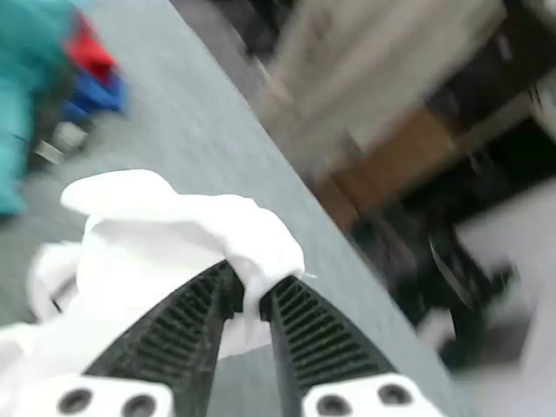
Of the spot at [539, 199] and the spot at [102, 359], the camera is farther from the spot at [539, 199].
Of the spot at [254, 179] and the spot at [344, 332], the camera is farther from the spot at [254, 179].
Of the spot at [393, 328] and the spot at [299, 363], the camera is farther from the spot at [393, 328].
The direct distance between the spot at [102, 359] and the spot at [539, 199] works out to 63.5in.
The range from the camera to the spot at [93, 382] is 2.9in.
